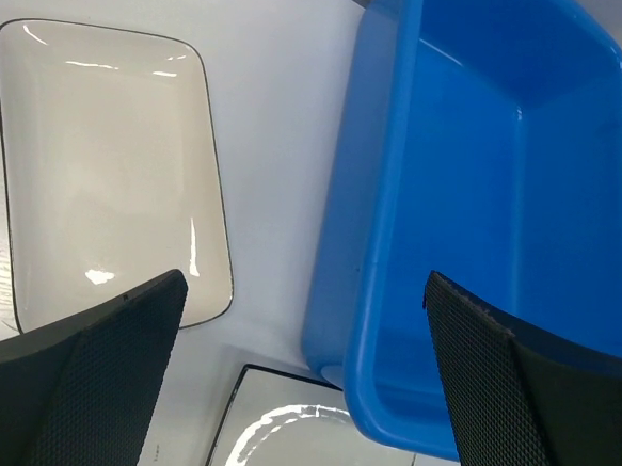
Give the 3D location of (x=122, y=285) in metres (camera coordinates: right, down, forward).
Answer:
(-0.152, 0.042, 0.339)

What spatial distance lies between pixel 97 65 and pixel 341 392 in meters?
0.380

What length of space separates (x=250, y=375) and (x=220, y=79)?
0.287 meters

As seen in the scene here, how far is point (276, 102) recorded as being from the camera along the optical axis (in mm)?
442

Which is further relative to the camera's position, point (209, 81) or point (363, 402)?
point (209, 81)

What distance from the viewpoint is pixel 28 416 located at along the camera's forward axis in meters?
0.071

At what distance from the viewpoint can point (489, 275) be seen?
55.4 centimetres

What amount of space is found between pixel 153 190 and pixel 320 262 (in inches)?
6.62

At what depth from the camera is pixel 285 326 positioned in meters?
0.406

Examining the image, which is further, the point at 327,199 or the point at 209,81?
the point at 327,199

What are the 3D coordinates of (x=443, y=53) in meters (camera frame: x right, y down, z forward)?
(0.182, -0.247, 0.569)

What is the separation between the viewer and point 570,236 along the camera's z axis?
533mm

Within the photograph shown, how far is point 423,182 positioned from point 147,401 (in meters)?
0.458

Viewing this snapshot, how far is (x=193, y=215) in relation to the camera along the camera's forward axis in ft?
1.238

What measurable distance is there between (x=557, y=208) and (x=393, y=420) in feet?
1.397

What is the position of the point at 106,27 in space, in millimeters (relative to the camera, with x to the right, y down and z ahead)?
(-180, -181, 367)

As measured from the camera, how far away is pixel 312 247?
434 mm

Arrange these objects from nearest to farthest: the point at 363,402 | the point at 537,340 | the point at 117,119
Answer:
the point at 537,340, the point at 363,402, the point at 117,119

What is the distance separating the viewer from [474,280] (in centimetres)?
53.9

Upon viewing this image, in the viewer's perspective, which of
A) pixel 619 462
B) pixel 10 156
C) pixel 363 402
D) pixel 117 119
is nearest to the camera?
pixel 619 462

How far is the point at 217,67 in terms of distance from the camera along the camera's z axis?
1.367 feet

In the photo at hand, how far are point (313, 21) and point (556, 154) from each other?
384 mm

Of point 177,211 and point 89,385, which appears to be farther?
point 177,211
